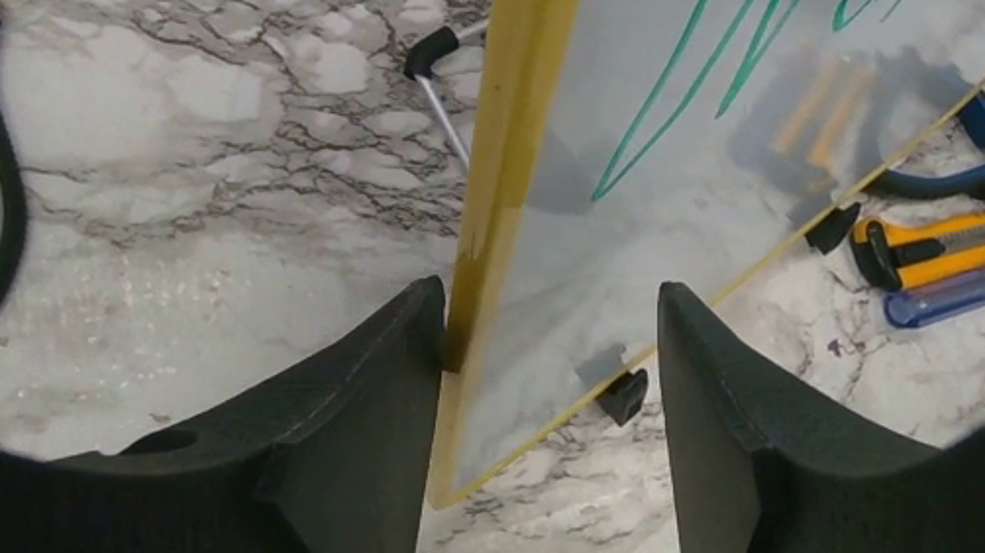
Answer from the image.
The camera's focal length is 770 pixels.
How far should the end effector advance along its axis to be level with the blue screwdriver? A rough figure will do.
13 cm
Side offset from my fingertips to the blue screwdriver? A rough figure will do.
19 cm right
